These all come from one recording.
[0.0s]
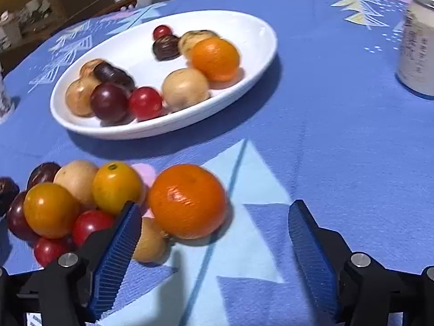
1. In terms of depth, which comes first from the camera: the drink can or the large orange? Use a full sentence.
Out of the drink can and the large orange, closest to the camera is the large orange.
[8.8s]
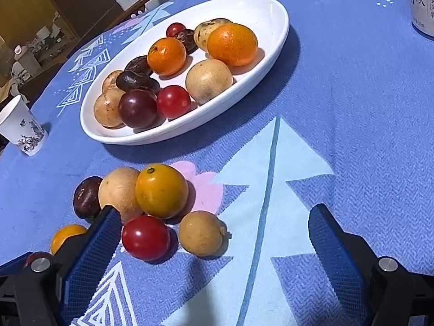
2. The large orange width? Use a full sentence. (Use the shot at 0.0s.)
The true width of the large orange is 4.3 cm.
